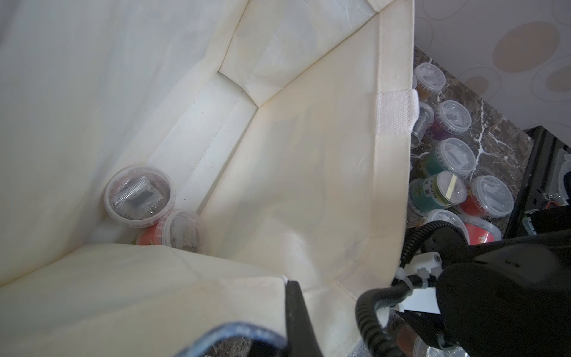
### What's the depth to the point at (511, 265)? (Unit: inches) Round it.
4 in or so.

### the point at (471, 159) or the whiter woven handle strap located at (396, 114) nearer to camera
The whiter woven handle strap located at (396, 114).

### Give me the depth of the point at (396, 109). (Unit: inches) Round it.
The point at (396, 109) sits about 7 in away.

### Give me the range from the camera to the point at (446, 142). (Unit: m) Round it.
Approximately 0.37 m.

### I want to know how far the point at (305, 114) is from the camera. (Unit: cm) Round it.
Maybe 26 cm.

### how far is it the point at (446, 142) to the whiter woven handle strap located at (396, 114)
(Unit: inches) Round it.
I'd say 11 in.

